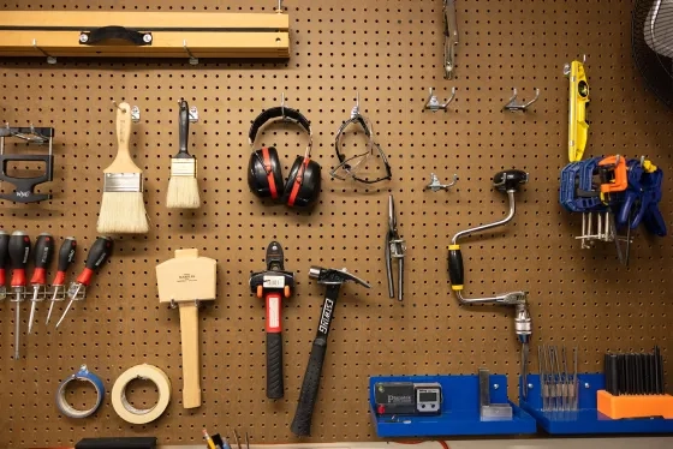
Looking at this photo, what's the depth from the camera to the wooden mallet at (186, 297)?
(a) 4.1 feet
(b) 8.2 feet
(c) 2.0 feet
a
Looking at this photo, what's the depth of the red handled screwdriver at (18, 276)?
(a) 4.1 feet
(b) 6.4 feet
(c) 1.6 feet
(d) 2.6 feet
a
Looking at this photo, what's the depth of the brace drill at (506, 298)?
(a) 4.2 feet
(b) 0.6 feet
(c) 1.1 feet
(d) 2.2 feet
a
